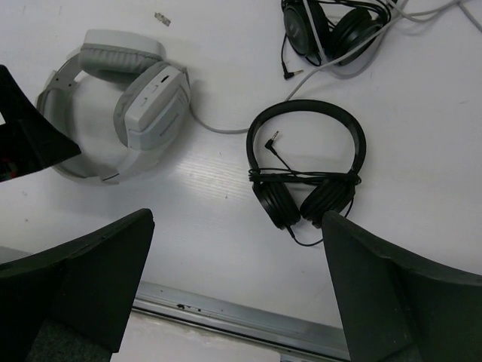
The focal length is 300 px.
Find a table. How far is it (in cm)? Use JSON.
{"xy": [237, 250], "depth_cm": 39.9}
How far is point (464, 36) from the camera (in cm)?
39.9
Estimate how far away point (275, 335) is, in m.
0.384
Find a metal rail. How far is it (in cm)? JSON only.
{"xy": [248, 320], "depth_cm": 39.0}
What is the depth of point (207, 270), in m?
0.401
